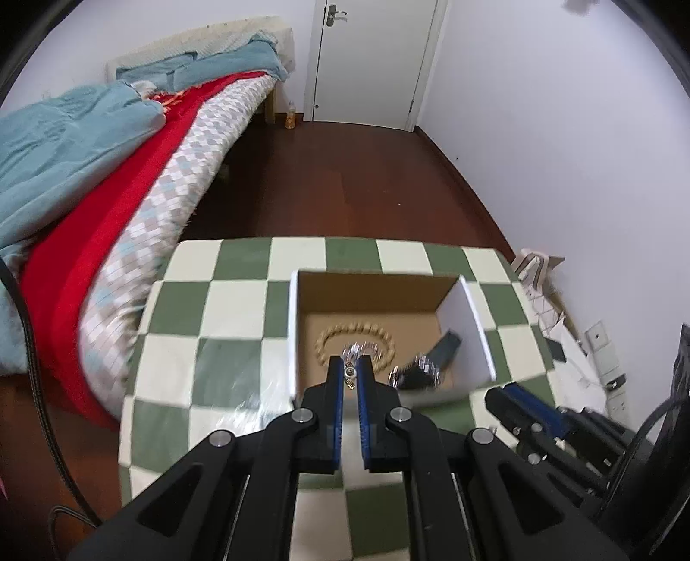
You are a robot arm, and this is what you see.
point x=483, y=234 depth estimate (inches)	48.7
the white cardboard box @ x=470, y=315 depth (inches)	10.0
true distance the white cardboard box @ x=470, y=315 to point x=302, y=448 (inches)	9.4
